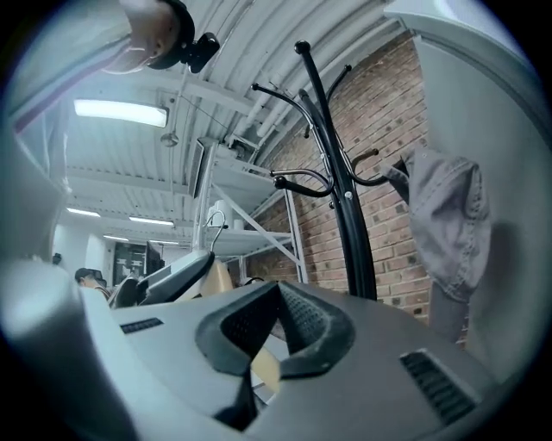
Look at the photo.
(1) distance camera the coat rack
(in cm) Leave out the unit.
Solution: 22
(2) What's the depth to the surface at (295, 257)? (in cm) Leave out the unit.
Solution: 81
